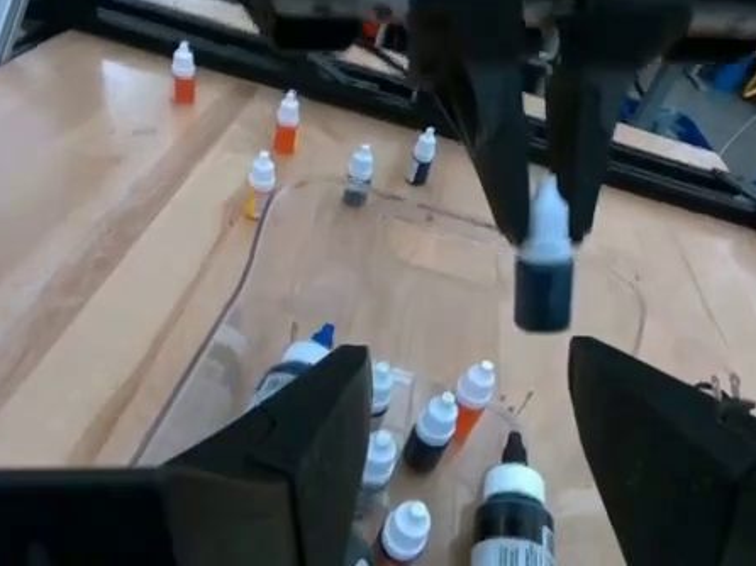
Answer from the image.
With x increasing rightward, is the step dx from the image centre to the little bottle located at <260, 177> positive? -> No
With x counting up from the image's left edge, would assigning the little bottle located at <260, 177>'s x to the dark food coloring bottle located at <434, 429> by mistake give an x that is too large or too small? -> Too small
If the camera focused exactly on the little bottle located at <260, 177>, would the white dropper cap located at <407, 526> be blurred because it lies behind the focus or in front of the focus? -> In front of the focus
